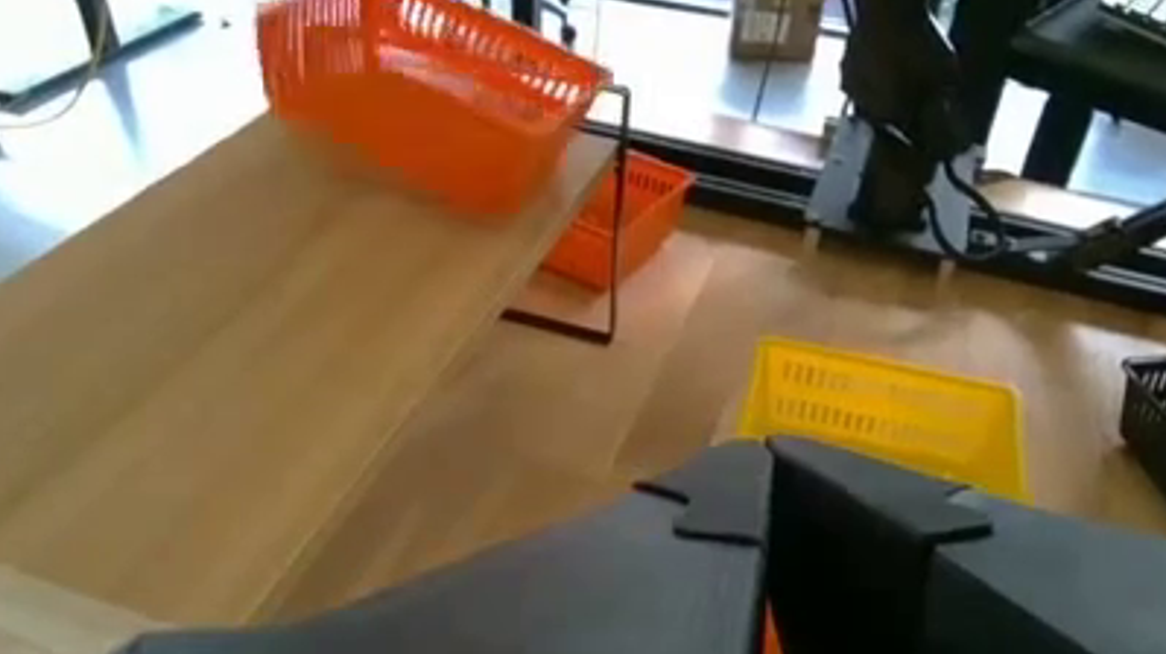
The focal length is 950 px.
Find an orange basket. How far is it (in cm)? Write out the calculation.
Pixel: (431, 89)
Opposite edges: (258, 15), (559, 152)
Size in pixels = sqrt((559 - 258)**2 + (152 - 15)**2) = 331 px
Physical size ~ 17.7 cm
Depth = focal length * physical size / size in pixels = 950 * 17.7 / 331 = 50.8 cm
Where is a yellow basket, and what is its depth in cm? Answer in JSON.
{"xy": [936, 421], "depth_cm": 56.9}
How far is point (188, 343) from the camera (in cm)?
38.7
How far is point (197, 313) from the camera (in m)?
0.405
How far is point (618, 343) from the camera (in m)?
0.654
